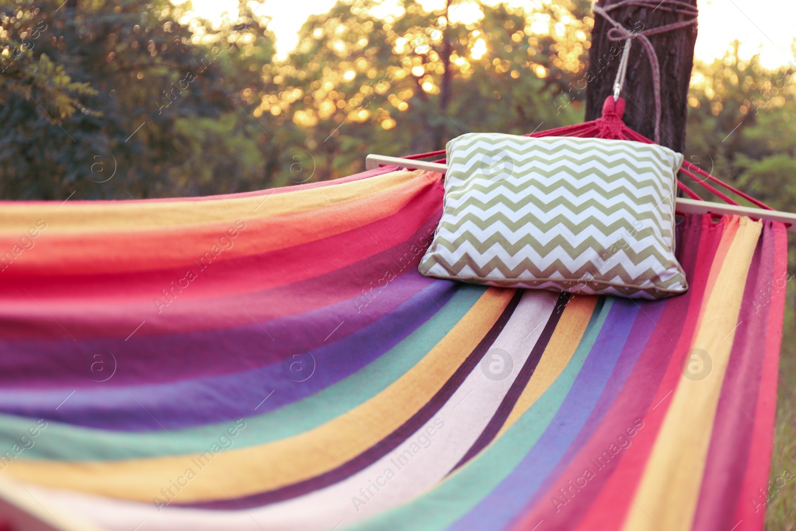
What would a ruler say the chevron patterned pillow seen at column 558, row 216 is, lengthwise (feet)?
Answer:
1.4 ft end to end.
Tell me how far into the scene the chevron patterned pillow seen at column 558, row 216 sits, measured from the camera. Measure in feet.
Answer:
Its depth is about 5.0 ft.
